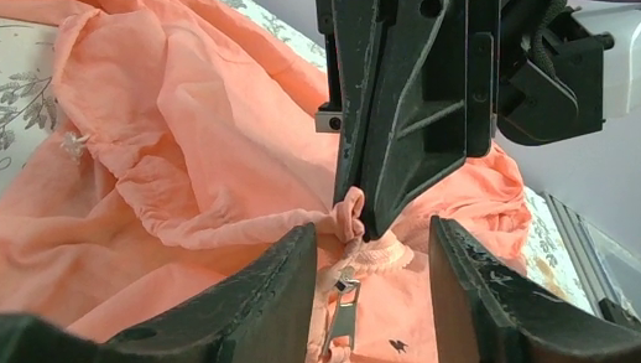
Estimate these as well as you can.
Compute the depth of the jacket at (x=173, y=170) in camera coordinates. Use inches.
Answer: 12.4in
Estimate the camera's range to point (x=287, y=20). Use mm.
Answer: 673mm
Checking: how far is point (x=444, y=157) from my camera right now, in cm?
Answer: 20.4cm
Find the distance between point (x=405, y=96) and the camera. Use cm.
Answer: 17.2cm
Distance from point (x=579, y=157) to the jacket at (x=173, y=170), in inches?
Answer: 25.2in
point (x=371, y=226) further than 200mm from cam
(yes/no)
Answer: no
